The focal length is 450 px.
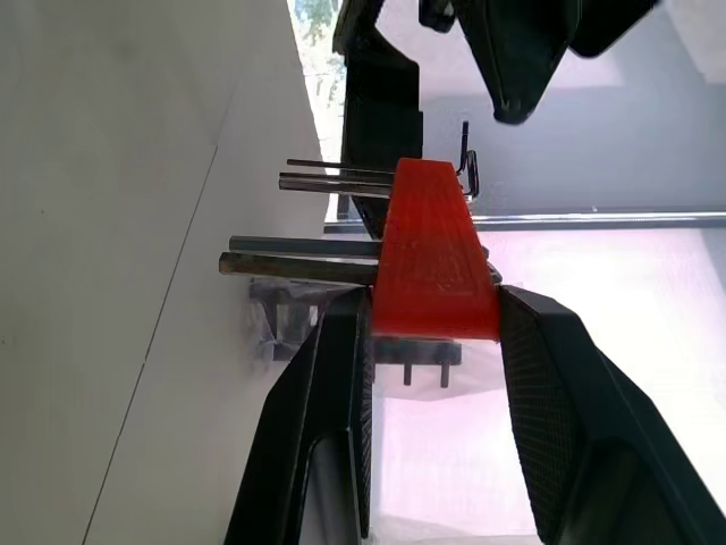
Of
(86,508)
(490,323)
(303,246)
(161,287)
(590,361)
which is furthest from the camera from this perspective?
(161,287)

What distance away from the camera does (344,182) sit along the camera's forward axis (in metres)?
0.15

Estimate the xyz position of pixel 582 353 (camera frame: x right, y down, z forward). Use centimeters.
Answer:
(3.4, 1.3, 6.9)

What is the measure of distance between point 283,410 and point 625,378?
51 millimetres

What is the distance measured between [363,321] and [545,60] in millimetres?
78

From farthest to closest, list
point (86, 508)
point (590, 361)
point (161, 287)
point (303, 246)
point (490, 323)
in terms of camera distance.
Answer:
point (161, 287)
point (86, 508)
point (303, 246)
point (490, 323)
point (590, 361)

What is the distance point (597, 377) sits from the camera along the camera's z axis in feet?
0.21

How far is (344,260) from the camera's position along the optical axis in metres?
0.12

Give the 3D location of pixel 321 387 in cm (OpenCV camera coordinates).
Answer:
(-0.5, 1.7, 6.7)

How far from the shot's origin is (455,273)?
10.0 centimetres

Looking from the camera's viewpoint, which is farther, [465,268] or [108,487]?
[108,487]

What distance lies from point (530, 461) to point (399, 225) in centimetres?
5.9

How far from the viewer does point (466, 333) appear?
0.313ft

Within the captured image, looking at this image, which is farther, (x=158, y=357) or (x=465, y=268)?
(x=158, y=357)

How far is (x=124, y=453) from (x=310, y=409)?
26.8 centimetres

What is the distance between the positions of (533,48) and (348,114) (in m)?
0.07

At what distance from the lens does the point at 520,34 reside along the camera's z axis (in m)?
0.11

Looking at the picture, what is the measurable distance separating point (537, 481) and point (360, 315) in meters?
0.04

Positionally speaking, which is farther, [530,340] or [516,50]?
[516,50]

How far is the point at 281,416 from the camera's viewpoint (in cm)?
6.5

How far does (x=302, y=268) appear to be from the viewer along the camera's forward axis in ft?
0.38

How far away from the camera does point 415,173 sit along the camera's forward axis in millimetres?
125

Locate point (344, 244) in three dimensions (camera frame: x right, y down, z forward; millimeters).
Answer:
(-4, -7, 127)
